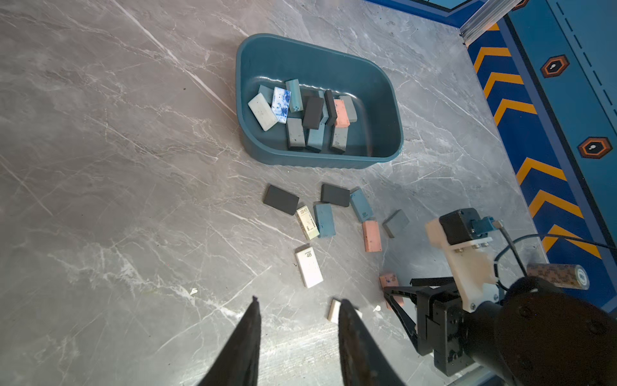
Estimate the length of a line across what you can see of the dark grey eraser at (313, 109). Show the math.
True size ≈ 4.9 cm
Edges: (310, 129), (315, 96)
Size in the image = √((315 − 310)² + (129 − 96)²) = 33 px
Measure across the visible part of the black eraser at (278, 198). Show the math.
True size ≈ 4.5 cm
Edges: (266, 193), (296, 206)
Size in the image = √((296 − 266)² + (206 − 193)²) = 33 px
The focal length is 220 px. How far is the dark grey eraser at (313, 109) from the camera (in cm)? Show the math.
Distance from the camera = focal length × true size / size in the image = 220 × 4.9 / 33 = 32.7 cm
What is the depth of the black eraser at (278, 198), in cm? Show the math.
Distance from the camera = focal length × true size / size in the image = 220 × 4.5 / 33 = 30.0 cm
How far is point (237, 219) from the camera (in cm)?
27.8
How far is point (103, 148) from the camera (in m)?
0.247
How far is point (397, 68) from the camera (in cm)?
47.5
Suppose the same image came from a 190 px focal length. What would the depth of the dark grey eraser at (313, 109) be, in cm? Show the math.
Distance from the camera = focal length × true size / size in the image = 190 × 4.9 / 33 = 28.2 cm
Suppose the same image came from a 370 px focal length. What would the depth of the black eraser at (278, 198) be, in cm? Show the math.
Distance from the camera = focal length × true size / size in the image = 370 × 4.5 / 33 = 50.5 cm
